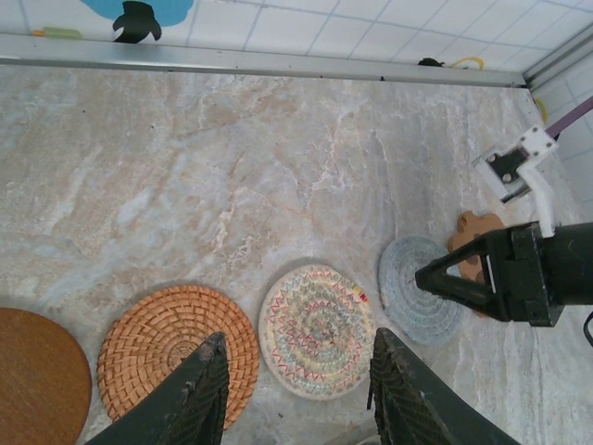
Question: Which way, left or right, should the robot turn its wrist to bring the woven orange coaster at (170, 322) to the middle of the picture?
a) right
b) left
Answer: b) left

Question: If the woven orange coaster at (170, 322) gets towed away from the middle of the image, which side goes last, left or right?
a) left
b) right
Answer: b) right

